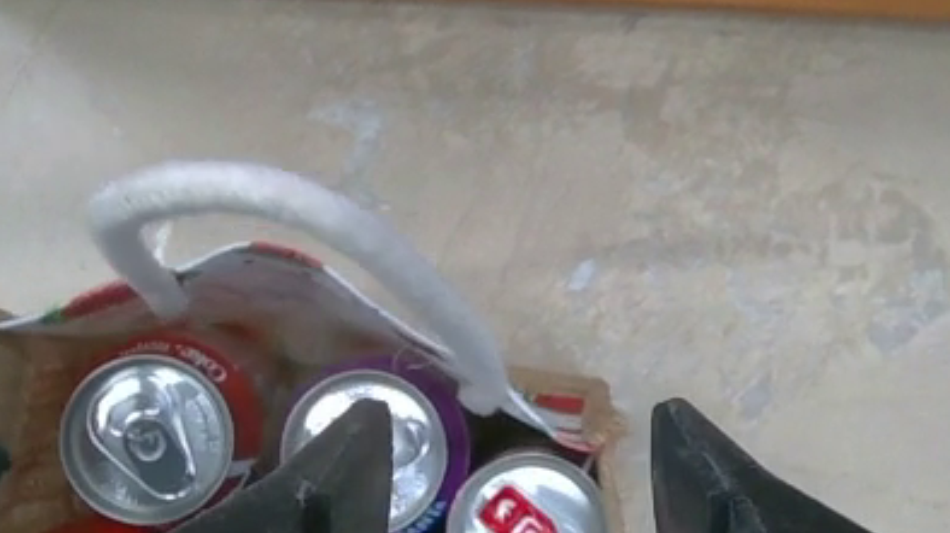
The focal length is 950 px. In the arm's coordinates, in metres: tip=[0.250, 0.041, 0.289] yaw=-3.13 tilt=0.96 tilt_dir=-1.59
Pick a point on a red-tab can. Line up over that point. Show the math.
Red-tab can: at (526, 531)
Where the gripper would land: (506, 403)
Error right in the picture ≈ 0.006 m
Error up in the picture ≈ -0.040 m
Picture right, in the arm's axes = (cos(yaw), sin(yaw)) = (cos(-3.13), sin(-3.13)) = (-1.000, -0.012)
Picture up, in the arm's axes = (-sin(yaw), cos(yaw)) = (0.012, -1.000)
Move = error right × picture right + error up × picture up = 0.006 × (-1.000, -0.012) + (-0.040) × (0.012, -1.000) = (-0.006, 0.040) m
Goal = tip + move = (0.250, 0.041) + (-0.006, 0.040) = (0.244, 0.081) m
Distance to move = √((-0.006)² + 0.040²) = 0.040 m
Lined up to begin with (within 0.02 m)? 0.040 ≥ 0.02, so no
